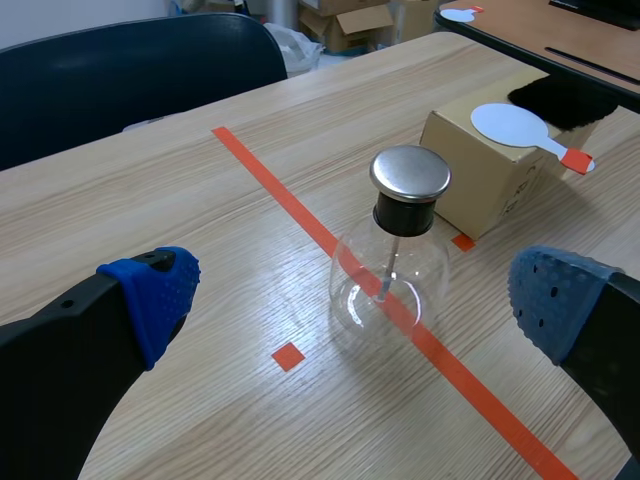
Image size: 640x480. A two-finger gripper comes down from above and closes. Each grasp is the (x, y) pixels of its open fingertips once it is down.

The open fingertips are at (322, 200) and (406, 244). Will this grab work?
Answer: No

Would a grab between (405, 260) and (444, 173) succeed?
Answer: Yes

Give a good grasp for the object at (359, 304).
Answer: [[343, 189], [455, 234]]

